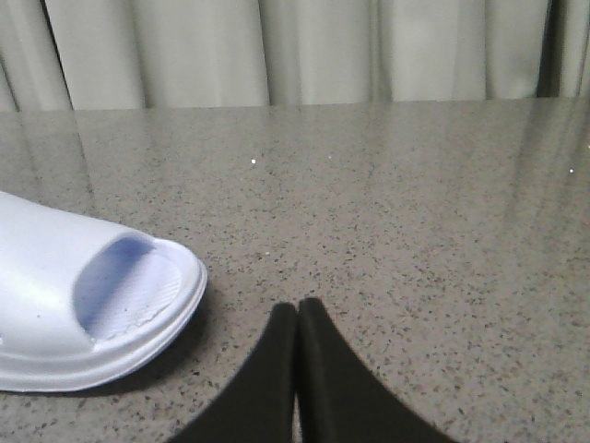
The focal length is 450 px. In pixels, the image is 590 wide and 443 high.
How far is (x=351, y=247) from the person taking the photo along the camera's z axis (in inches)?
11.25

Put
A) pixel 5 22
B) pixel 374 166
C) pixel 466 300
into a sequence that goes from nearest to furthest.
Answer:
pixel 466 300 < pixel 374 166 < pixel 5 22

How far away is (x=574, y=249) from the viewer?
27.7 centimetres

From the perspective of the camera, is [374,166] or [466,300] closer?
[466,300]

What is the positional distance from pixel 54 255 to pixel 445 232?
228 millimetres

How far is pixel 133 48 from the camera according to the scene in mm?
575

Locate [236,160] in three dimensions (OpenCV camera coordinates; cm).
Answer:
(-6.0, -5.0, 43.2)

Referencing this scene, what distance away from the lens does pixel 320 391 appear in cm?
7.4

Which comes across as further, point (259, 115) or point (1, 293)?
point (259, 115)

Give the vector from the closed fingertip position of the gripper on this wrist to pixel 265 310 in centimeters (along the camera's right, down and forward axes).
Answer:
(-1.8, 2.0, 11.8)

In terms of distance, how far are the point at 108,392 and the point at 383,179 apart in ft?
0.862

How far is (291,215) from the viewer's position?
1.075 feet

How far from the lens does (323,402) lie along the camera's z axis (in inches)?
2.78

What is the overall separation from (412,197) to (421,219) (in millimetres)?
34

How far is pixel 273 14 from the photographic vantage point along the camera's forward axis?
564 millimetres

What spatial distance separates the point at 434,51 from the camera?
0.576m

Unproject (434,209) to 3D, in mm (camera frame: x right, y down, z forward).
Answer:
(99, -1, 328)

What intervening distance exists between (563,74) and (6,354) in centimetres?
65.3

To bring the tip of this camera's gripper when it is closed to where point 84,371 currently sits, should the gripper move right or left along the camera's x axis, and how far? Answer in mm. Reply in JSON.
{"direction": "left", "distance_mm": 87}

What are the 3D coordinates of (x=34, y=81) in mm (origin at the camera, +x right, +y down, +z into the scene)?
(-341, -168, 588)

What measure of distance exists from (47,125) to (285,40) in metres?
0.309

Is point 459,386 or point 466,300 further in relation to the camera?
point 466,300

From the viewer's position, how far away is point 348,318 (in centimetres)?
22.7

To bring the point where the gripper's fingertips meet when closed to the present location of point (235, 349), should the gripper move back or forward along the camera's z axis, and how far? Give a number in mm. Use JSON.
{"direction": "forward", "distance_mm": 94}

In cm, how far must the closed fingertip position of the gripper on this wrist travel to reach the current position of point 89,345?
10.7

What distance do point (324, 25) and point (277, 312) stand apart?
0.522 metres

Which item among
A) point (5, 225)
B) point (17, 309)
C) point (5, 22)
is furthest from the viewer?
point (5, 22)
